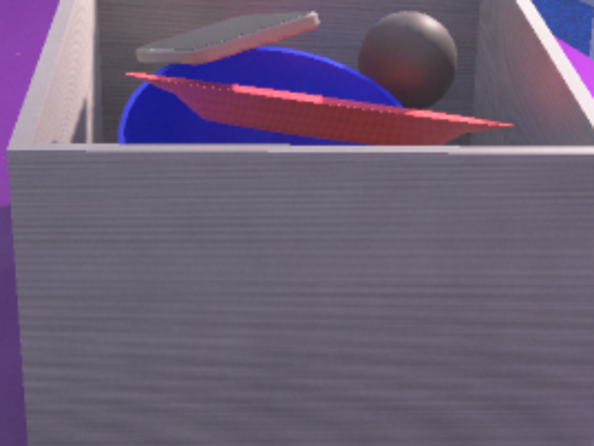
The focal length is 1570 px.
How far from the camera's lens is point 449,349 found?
0.700m

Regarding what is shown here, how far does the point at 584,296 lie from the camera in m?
0.692

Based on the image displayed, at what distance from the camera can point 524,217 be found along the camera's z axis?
0.676m

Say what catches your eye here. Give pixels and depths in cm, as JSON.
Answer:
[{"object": "plate", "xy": [316, 115], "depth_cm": 71.6}, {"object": "phone", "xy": [226, 38], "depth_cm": 81.6}, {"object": "ball", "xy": [409, 58], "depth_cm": 87.6}]

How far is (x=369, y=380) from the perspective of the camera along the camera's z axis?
27.74 inches

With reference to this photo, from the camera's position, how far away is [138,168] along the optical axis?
0.661 meters

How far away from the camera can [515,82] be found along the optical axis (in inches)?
35.09

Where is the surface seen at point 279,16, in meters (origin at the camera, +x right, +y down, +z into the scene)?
(-0.009, -0.111, 0.861)

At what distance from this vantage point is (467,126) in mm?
735

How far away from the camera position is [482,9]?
1.012m

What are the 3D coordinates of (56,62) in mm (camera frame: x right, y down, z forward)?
(-115, -77, 770)
